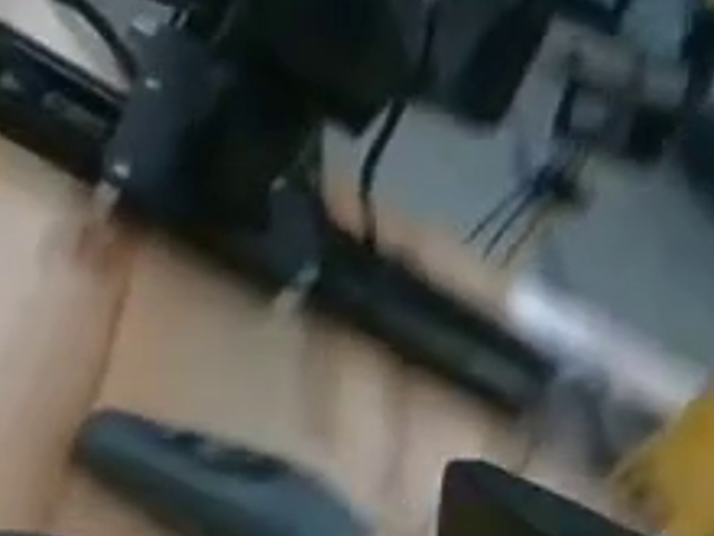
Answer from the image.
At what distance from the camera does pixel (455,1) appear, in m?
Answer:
about 0.302 m
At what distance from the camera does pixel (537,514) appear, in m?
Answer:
about 0.094 m
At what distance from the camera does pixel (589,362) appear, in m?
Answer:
about 0.712 m
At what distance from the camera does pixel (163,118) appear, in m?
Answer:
about 0.549 m
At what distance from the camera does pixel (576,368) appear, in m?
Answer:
about 0.686 m
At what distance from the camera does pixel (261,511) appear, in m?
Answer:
about 0.367 m
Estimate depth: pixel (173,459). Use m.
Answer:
about 0.368 m
